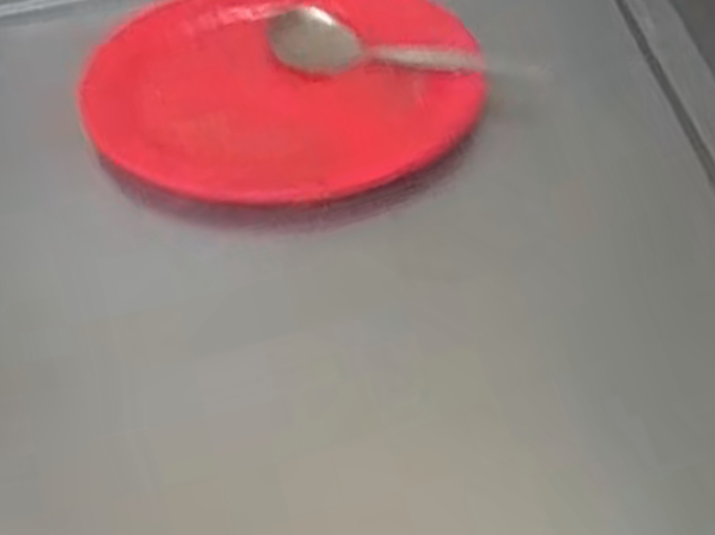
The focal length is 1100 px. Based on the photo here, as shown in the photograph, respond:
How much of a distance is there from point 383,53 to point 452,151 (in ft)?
0.350

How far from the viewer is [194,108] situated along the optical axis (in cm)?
79.3

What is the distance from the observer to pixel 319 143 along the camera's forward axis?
0.757 meters

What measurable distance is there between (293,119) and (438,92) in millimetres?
104

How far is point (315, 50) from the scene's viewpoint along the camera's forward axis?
31.77 inches

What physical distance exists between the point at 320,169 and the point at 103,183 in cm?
16.1

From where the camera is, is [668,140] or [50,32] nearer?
[668,140]

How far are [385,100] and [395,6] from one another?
12.1cm

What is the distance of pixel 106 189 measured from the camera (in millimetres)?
772

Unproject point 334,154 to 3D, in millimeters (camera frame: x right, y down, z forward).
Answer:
(-16, -77, 746)

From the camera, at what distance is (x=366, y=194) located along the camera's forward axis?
74.3cm

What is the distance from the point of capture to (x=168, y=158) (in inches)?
30.26

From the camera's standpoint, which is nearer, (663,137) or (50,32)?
(663,137)

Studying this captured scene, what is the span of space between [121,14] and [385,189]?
27.3cm

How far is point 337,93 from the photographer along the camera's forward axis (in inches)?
30.99

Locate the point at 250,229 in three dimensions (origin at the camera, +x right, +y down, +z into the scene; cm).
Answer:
(-7.4, -2.6, 74.8)

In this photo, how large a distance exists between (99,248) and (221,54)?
0.177 metres

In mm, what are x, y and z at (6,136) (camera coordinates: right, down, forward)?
(-267, -99, 814)

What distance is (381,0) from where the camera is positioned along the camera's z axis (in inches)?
33.40

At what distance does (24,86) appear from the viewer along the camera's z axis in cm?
82.2

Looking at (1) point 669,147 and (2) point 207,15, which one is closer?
(1) point 669,147
